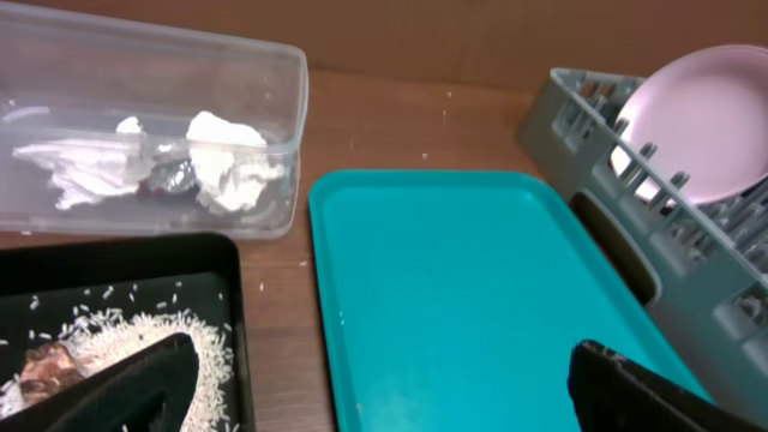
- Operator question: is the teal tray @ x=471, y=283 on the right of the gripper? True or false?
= true
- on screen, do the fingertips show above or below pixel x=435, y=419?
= above
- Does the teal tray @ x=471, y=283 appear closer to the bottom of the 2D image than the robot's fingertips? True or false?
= false
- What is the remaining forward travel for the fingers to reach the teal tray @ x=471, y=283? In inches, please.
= 9.2
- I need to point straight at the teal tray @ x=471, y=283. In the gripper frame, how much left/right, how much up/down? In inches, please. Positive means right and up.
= 3.2, -5.8
